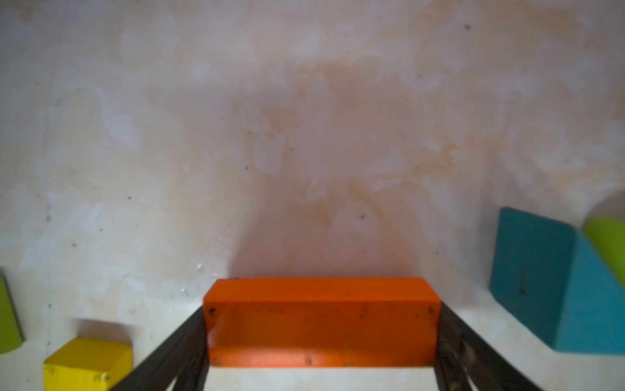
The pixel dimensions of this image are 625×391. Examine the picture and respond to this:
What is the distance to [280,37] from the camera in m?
0.09

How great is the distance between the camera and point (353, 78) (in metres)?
0.09

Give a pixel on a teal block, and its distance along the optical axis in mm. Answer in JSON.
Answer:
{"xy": [540, 281], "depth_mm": 80}

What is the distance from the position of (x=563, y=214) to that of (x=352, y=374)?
121 millimetres

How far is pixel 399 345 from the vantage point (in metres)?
0.08

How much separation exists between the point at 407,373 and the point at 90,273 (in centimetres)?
16.2

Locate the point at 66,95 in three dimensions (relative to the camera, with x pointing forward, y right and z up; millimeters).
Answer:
(94, -106, 39)

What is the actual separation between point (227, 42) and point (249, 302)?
0.10 meters

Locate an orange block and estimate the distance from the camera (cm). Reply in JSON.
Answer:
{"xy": [321, 318], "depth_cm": 8.1}

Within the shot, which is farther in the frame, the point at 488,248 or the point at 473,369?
the point at 488,248

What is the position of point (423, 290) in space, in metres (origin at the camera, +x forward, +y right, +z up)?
(0.087, 0.045, -0.036)

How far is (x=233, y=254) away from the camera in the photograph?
103 mm

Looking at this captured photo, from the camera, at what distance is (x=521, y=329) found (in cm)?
10.6

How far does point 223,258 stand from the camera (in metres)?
0.10

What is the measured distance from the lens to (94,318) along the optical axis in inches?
4.28

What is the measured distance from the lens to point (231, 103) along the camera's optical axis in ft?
0.31

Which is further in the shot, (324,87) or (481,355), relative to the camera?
(324,87)

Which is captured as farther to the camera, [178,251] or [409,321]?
[178,251]

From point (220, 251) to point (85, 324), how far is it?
0.259ft
